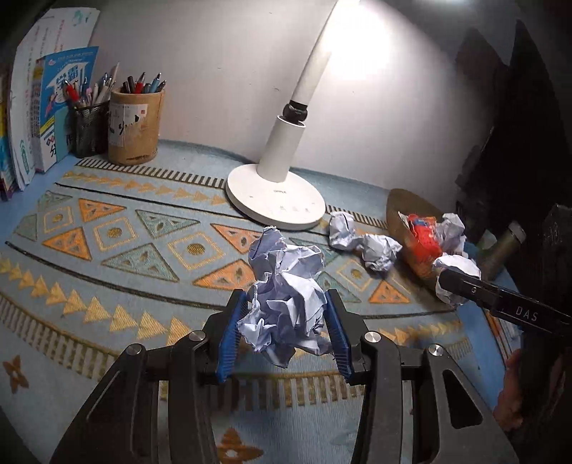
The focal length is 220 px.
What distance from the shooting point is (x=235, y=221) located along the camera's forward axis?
0.274 metres

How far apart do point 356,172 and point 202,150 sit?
313mm

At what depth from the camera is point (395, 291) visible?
0.281m

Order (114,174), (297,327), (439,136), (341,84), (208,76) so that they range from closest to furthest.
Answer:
(297,327) → (114,174) → (208,76) → (341,84) → (439,136)

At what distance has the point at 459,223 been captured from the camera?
0.285 metres

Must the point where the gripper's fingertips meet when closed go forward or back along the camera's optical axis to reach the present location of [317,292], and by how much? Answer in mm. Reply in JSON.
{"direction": "back", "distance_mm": 23}

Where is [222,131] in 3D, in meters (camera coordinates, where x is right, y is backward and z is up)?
(-0.110, -0.356, 0.194)

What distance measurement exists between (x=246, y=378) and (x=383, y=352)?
126 mm

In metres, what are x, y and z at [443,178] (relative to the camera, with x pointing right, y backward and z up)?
(0.416, -0.445, 0.155)

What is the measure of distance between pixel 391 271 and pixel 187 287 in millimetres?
285

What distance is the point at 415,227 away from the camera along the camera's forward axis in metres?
0.311

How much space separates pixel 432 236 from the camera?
28.6cm

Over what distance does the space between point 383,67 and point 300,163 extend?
259 millimetres

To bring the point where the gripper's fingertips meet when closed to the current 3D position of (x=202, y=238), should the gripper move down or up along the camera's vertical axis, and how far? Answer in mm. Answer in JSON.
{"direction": "up", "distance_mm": 34}

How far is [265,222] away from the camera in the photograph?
0.920ft

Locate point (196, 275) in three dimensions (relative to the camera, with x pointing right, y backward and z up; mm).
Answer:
(-84, -199, -36)

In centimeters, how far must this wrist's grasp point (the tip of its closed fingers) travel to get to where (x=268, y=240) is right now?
3.5

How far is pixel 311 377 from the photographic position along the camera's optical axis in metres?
0.161

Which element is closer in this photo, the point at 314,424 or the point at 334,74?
the point at 314,424

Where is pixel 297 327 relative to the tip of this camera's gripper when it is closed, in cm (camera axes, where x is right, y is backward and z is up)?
(0.7, 2.8, -1.0)

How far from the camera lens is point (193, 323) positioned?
0.537 ft

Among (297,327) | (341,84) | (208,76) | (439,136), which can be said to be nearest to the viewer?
(297,327)

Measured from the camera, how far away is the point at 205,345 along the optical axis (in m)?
0.070

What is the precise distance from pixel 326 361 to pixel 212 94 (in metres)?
0.417

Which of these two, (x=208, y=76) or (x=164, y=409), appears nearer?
(x=164, y=409)

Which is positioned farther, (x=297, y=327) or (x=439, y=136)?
(x=439, y=136)

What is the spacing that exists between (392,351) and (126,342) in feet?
0.588
